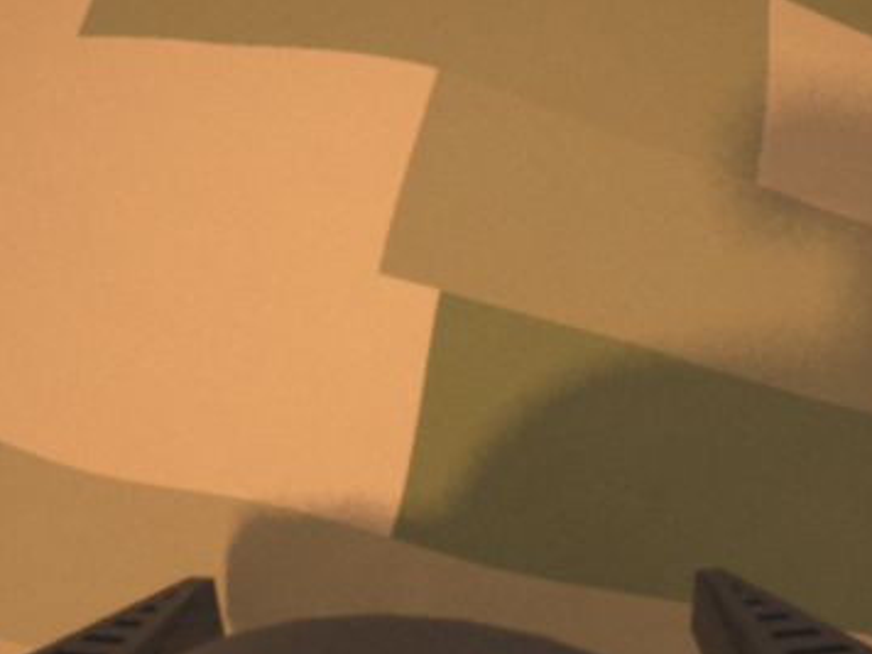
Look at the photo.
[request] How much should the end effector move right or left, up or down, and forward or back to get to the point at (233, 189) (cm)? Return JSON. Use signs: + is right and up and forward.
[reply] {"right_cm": -4.4, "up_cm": 7.4, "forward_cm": 2.9}
